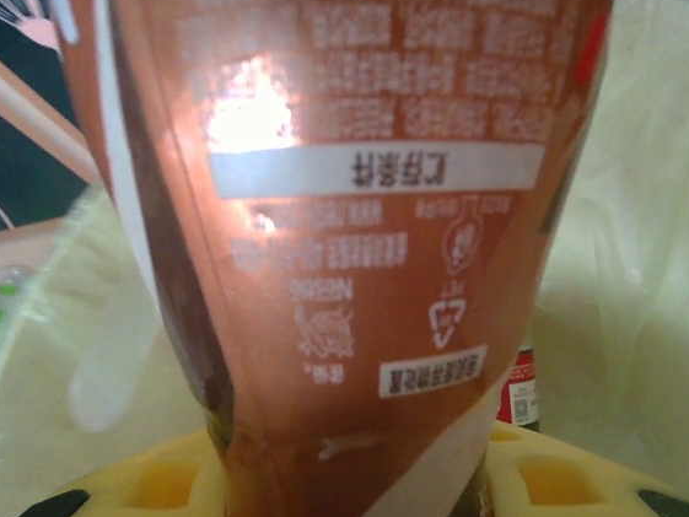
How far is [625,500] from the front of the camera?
0.192ft

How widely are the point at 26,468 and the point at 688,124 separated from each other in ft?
0.736

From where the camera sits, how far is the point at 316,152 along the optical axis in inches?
1.83

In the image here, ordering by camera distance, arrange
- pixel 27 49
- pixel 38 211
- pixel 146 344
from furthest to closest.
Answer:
pixel 38 211 > pixel 27 49 > pixel 146 344

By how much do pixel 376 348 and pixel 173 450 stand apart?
0.042m

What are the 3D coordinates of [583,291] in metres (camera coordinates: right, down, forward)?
(0.115, 0.016, 0.230)

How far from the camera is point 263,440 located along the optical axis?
0.057 m

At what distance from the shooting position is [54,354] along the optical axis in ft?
0.525

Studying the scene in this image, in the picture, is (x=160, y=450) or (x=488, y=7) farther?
(x=160, y=450)

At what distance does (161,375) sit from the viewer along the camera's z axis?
19.8 cm

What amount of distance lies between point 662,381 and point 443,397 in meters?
0.220

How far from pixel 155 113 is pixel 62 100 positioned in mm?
365

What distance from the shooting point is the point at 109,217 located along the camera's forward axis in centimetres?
17.1

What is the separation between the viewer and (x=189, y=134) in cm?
4.7

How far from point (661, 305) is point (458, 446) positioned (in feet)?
0.590

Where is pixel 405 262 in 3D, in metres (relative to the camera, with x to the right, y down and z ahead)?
(0.006, 0.000, 0.050)

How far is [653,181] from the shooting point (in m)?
0.163

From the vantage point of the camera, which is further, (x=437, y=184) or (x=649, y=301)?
(x=649, y=301)

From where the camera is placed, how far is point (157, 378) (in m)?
0.196

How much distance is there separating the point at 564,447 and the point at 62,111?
1.302 feet

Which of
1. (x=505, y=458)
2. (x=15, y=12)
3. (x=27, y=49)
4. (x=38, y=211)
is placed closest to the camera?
(x=505, y=458)

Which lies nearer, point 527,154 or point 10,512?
point 527,154

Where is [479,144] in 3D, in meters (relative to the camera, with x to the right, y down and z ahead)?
(0.014, -0.012, 0.049)
